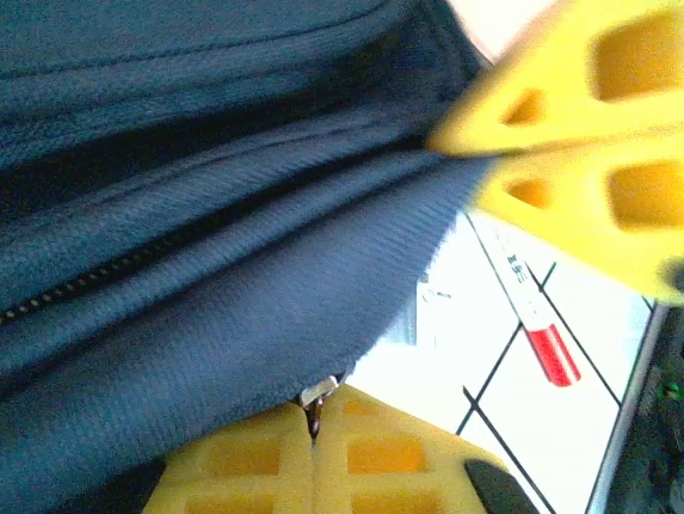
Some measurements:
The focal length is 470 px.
<question>Within the frame, could more equal-width items be lined up side by side to the left of the backpack near <159, 248> than to its right?
(1) yes (2) no</question>
<answer>2</answer>
<question>Would the pen near <528, 307> have to move leftward in the picture to reach its centre?
(1) yes (2) no</question>
<answer>1</answer>
<question>If this image were split down the middle into two tiles, which tile would lack the pen near <528, 307>, left or right?
(1) right (2) left</question>
<answer>2</answer>
